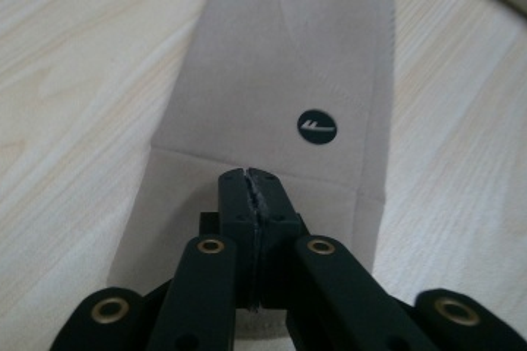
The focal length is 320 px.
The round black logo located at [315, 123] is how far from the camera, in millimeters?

123 millimeters

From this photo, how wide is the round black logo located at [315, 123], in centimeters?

1.5 centimeters

